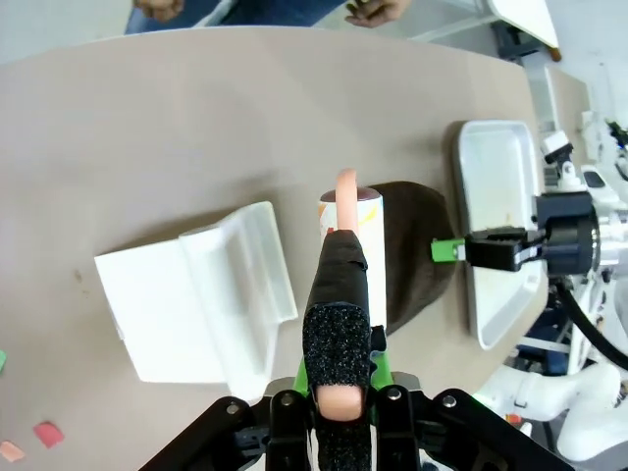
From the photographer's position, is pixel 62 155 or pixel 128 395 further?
pixel 128 395

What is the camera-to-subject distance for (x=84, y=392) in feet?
0.701

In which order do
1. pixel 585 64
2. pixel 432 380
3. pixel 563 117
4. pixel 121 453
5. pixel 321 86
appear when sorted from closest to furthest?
1. pixel 121 453
2. pixel 321 86
3. pixel 432 380
4. pixel 563 117
5. pixel 585 64

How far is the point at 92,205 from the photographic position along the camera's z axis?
0.716ft

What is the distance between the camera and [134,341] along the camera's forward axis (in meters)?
0.229

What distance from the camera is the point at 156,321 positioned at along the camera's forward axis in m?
0.218

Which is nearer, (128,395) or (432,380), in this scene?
(128,395)

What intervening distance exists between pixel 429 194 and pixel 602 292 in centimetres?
266.6

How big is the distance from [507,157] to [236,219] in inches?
22.33

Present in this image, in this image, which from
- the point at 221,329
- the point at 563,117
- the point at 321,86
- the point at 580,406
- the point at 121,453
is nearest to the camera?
the point at 221,329

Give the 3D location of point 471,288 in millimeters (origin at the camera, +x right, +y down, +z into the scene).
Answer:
(232, 73, 496)

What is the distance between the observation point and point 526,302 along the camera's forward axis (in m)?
0.629

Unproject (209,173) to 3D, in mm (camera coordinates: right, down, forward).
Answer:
(-85, -53, 271)

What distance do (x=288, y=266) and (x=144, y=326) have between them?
0.460 ft

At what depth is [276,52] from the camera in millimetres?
298

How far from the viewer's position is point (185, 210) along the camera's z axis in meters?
0.261

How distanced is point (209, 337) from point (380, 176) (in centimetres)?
25.8

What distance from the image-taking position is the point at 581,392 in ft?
1.931

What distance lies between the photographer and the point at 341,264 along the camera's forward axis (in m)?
0.128

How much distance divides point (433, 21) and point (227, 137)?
2181 mm

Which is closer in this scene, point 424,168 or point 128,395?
point 128,395

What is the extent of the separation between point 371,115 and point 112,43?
27.0 cm

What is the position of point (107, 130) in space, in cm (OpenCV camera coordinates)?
(-15.2, -8.0, 22.0)
